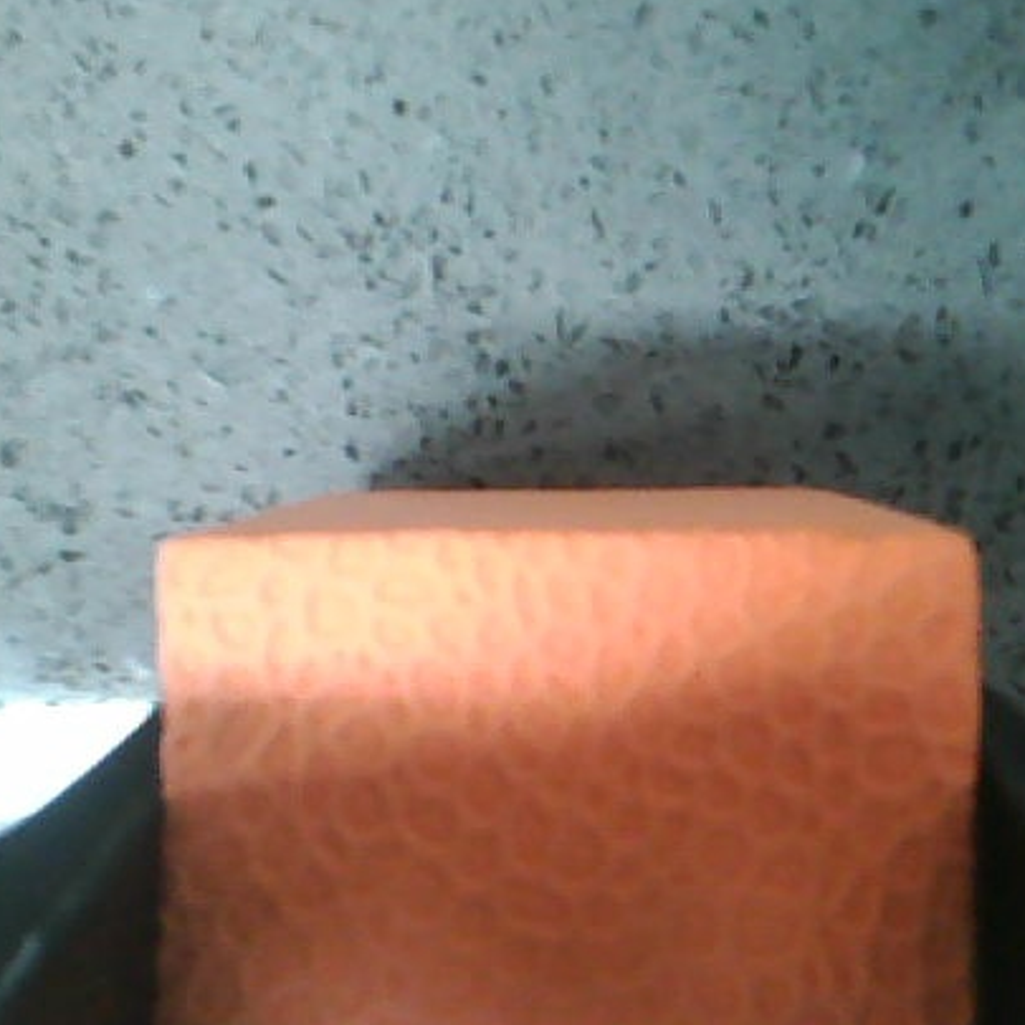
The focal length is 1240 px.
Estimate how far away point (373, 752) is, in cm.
9.3
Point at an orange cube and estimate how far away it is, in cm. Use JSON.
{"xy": [565, 750], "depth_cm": 9.1}
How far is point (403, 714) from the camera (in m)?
0.095
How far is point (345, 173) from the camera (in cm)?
15.9
